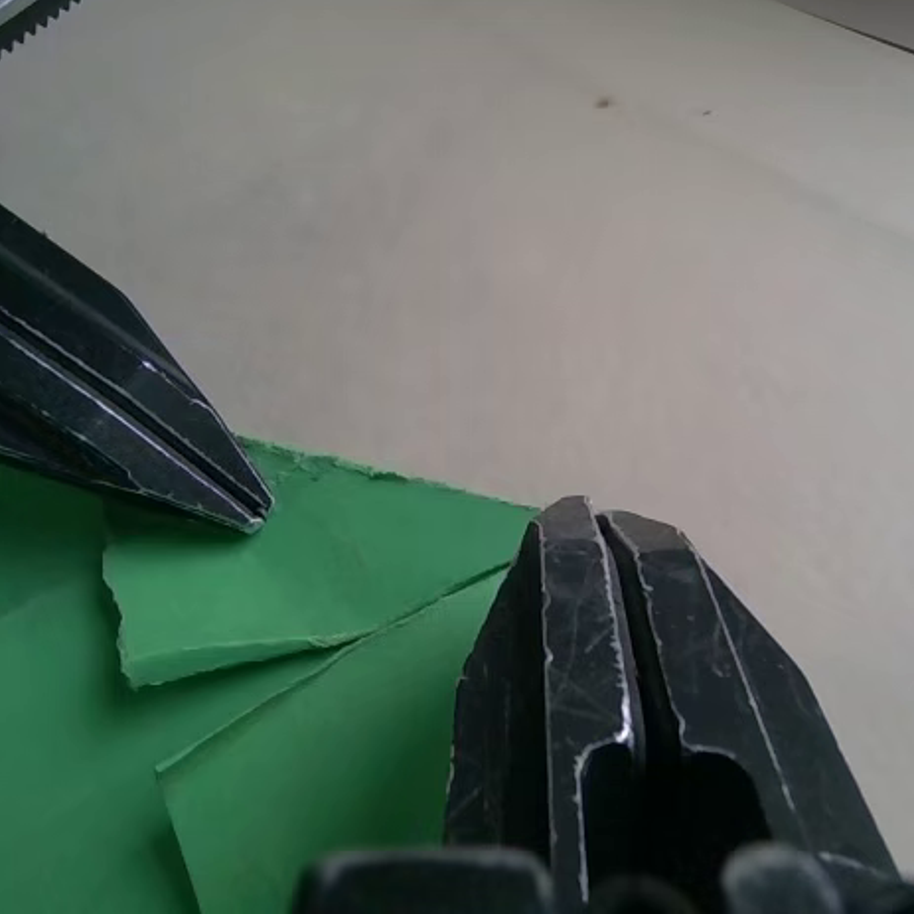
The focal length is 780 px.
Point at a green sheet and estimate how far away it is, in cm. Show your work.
Location: (358, 547)
Edges: (109, 582), (502, 501)
Size in pixels = sqrt((502 - 109)**2 + (582 - 501)**2) = 401 px
True size ~ 6.3 cm
Depth = focal length * true size / size in pixels = 780 * 6.3 / 401 = 12.3 cm
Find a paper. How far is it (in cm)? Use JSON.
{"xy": [358, 776], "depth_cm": 10.0}
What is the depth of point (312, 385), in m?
0.14
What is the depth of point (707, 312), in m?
0.14
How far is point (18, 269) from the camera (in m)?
0.12
